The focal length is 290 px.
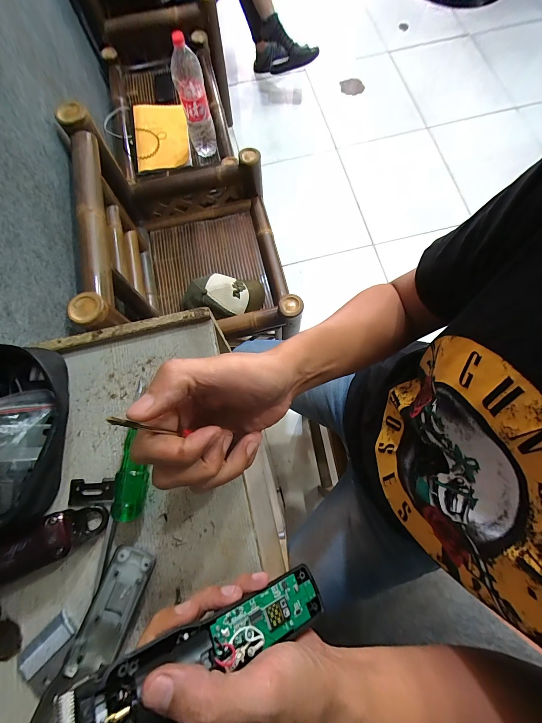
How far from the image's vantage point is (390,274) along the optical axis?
133.3 centimetres

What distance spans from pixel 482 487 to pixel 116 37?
5.031ft

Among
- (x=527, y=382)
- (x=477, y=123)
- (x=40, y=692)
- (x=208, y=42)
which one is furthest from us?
(x=477, y=123)

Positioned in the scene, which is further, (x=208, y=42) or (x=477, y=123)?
(x=477, y=123)

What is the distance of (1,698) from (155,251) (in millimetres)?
965

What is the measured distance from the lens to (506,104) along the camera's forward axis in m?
1.597

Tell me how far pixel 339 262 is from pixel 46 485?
1.284 m

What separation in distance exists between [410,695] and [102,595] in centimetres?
25.1

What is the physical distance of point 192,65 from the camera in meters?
0.709

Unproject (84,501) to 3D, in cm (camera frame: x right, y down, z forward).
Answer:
(-16.6, 12.4, 25.6)

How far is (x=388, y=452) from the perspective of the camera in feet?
1.229

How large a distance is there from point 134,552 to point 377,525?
428mm

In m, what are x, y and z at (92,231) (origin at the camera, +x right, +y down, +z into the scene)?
(-0.374, -0.272, 0.600)

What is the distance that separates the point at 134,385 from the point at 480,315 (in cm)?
31.9

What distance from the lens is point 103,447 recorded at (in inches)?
10.57

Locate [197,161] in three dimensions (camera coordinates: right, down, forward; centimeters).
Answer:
(-25.0, -67.8, 97.5)

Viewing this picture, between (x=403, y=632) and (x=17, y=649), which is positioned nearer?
(x=17, y=649)

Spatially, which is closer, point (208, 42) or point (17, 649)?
point (17, 649)

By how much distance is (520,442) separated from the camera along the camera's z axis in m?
0.202

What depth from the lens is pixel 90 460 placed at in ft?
0.870

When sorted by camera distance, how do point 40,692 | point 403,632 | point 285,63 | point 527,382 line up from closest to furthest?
point 527,382 → point 40,692 → point 403,632 → point 285,63

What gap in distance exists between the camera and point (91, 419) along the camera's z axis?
276mm

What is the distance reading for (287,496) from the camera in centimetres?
106.0
